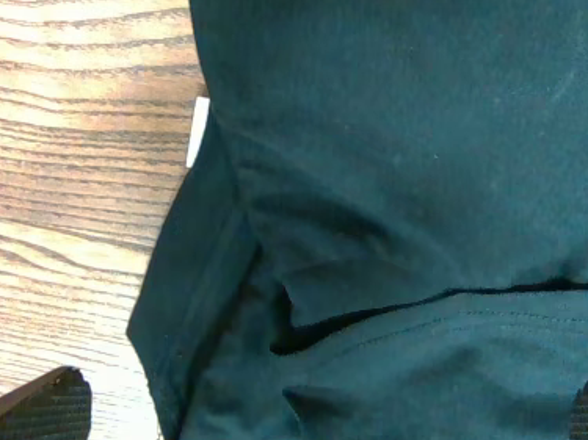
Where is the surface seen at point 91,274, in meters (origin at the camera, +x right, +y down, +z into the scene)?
(-0.081, 0.022, 0.211)

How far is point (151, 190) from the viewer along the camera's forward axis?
0.197 meters

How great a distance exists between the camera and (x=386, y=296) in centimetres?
18.6

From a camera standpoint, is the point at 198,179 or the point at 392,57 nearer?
the point at 392,57

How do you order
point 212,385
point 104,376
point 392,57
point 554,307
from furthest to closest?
point 104,376 > point 212,385 > point 554,307 > point 392,57

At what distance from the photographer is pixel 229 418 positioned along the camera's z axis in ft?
0.675

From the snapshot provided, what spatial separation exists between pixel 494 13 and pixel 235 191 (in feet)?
0.343

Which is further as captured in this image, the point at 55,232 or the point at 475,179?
the point at 55,232

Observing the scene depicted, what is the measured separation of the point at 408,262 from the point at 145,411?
0.138 meters

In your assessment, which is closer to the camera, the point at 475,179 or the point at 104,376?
the point at 475,179

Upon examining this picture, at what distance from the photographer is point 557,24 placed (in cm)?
15.6

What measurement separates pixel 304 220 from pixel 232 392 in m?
0.078

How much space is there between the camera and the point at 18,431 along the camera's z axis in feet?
0.256

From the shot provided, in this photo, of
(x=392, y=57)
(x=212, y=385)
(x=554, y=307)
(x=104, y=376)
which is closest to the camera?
(x=392, y=57)

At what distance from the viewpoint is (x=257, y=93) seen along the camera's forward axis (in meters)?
0.159

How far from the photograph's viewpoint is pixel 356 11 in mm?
155

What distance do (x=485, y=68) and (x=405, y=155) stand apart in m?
0.037

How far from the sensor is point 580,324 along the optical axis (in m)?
0.183

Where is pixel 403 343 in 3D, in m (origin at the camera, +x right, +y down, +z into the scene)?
(0.042, 0.047, 0.191)

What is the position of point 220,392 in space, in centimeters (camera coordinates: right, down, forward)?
(-2.9, 6.9, 20.6)

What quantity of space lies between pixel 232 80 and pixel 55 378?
102 mm

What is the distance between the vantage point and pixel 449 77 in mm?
154

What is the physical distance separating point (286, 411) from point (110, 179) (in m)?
0.114
